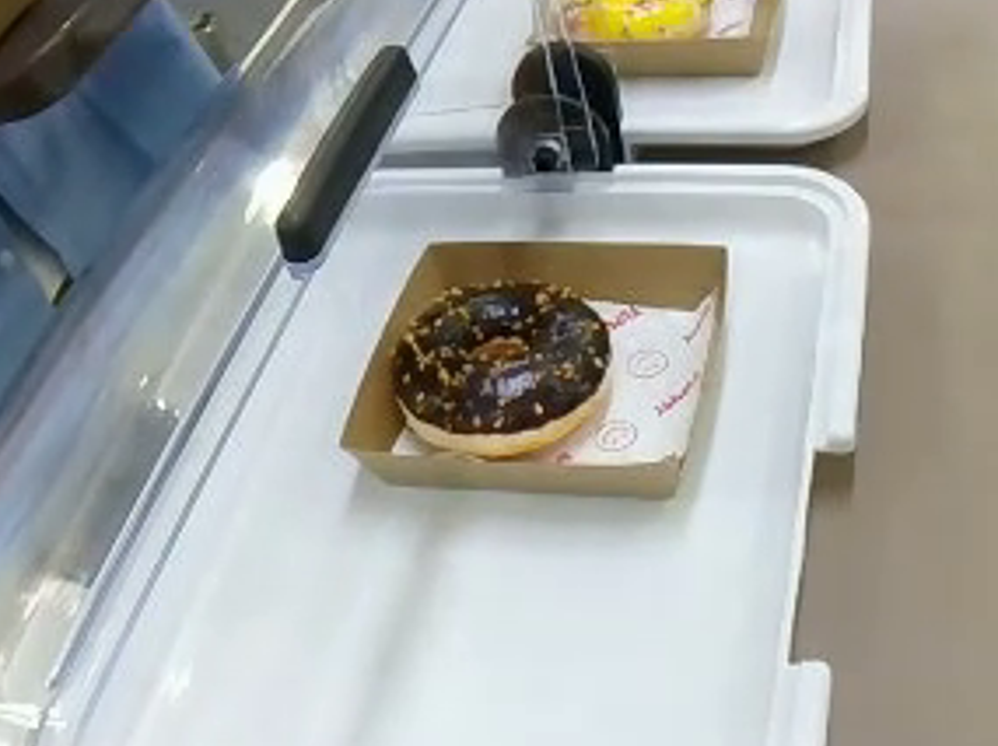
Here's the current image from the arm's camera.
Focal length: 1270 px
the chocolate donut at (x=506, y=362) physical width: 9.0 cm
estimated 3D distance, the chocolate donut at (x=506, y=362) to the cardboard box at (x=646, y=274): 8.4 cm
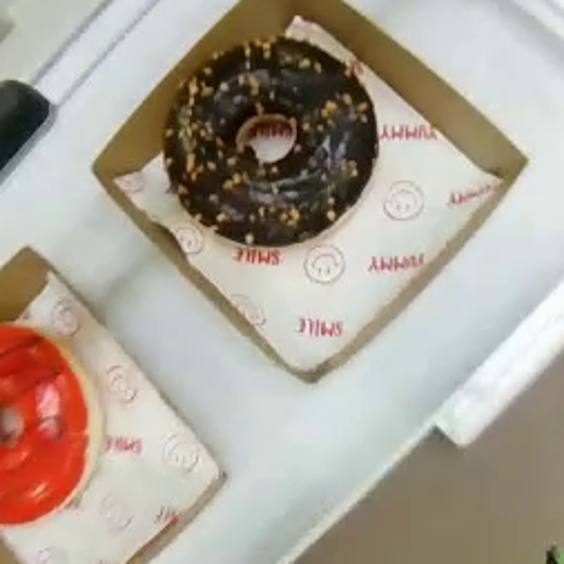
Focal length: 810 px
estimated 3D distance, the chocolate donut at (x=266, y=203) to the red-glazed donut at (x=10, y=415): 15.1 cm
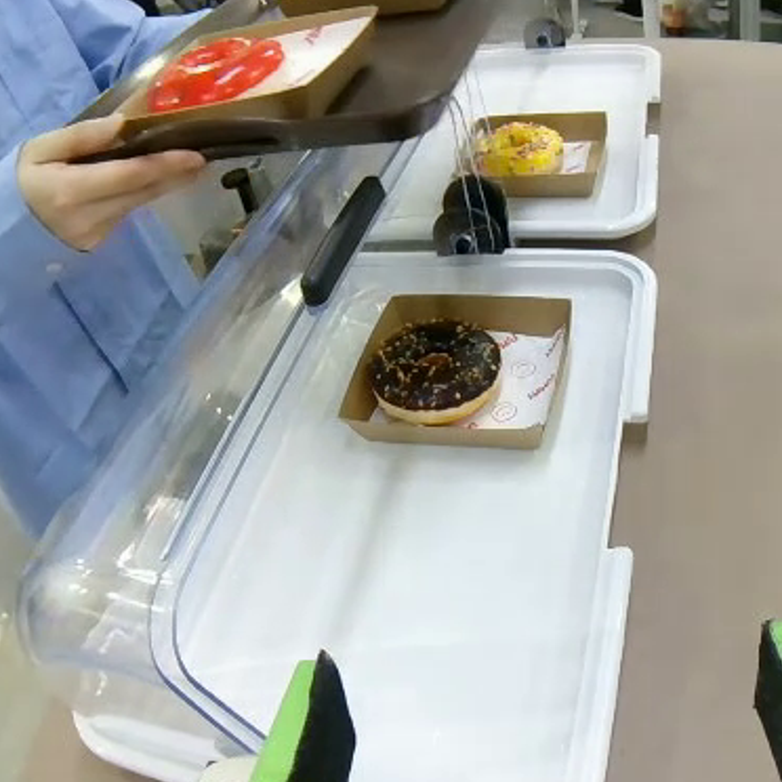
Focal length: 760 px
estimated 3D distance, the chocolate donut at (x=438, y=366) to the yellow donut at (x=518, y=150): 30.7 cm
